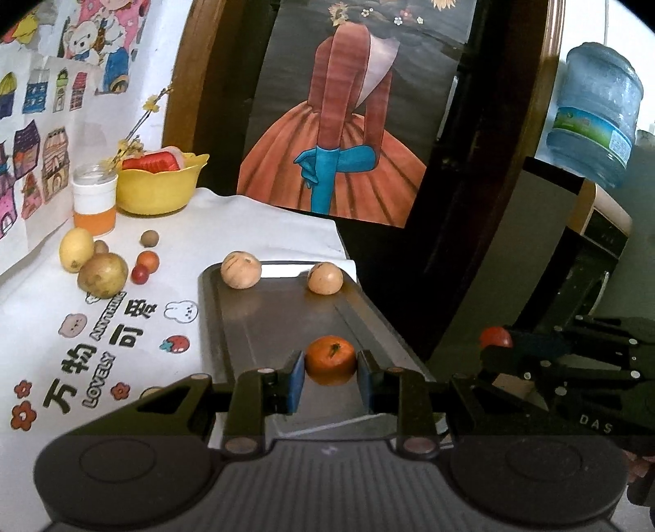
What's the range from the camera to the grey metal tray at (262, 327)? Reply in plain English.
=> Relative to the camera, the grey metal tray at (262, 327) sits at a depth of 326 mm.
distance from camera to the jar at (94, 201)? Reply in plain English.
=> The depth of the jar at (94, 201) is 350 mm.
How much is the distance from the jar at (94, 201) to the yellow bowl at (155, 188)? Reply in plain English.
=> The vector from the jar at (94, 201) to the yellow bowl at (155, 188) has a length of 115 mm.
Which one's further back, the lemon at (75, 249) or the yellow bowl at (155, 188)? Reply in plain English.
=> Given the lemon at (75, 249) and the yellow bowl at (155, 188), the farther one from the lens is the yellow bowl.
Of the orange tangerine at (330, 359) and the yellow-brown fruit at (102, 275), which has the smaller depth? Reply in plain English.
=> Out of the orange tangerine at (330, 359) and the yellow-brown fruit at (102, 275), closest to the camera is the orange tangerine.
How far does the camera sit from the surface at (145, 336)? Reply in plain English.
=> Measured from the camera, the surface at (145, 336) is 266 mm away.
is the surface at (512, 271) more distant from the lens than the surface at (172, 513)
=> Yep.
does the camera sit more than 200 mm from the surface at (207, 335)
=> Yep.
